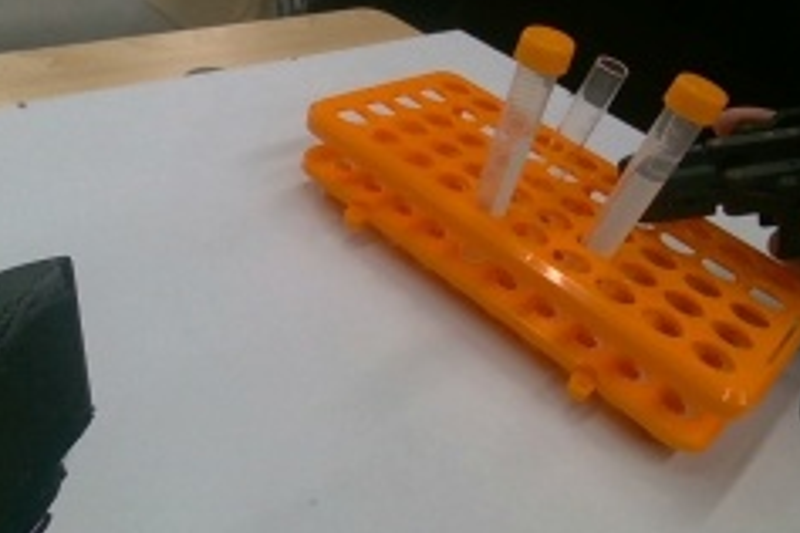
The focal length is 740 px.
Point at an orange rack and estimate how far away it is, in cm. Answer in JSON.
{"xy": [673, 325], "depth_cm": 29.8}
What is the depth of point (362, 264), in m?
0.362
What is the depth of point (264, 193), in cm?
38.9
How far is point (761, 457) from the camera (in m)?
0.319
